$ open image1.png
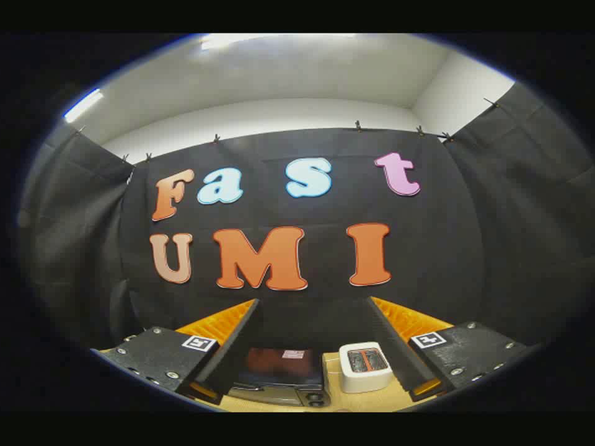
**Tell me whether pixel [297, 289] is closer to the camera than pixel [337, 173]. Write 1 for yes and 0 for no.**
1

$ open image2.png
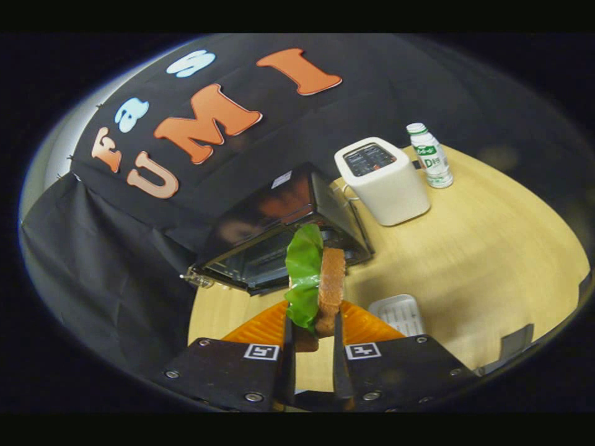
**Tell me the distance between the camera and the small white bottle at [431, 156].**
31.9 cm

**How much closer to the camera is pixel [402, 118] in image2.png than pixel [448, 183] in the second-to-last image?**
46.4 cm

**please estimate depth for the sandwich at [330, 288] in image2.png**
12.2 cm

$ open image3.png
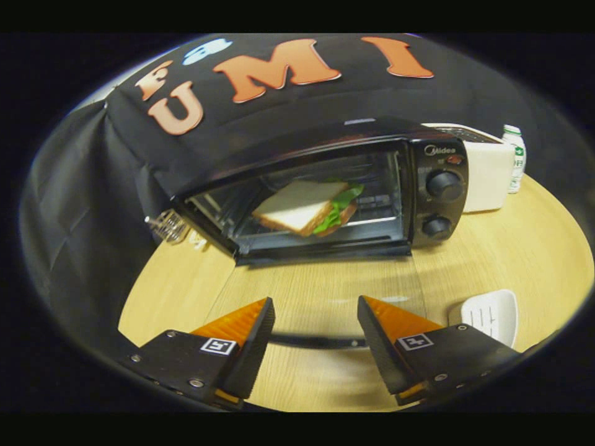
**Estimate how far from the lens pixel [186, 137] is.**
66.6 cm

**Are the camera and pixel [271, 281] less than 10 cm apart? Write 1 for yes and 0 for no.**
0

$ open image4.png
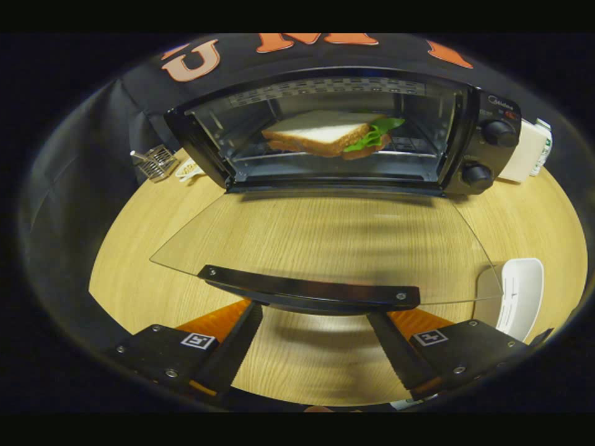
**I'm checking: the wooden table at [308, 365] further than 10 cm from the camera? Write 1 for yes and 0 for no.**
1

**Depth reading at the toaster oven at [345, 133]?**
17.3 cm

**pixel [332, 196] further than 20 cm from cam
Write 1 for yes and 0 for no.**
1

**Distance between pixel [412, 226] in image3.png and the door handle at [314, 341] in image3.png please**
20.7 cm

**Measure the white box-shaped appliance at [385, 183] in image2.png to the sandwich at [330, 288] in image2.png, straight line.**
25.8 cm

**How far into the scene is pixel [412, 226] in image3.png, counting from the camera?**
20.9 cm

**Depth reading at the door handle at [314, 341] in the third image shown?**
21.9 cm

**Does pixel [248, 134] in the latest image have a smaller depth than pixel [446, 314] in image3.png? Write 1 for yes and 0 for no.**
0

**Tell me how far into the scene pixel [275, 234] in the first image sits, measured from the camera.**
89.5 cm

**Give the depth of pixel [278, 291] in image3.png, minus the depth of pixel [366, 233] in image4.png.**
7.4 cm

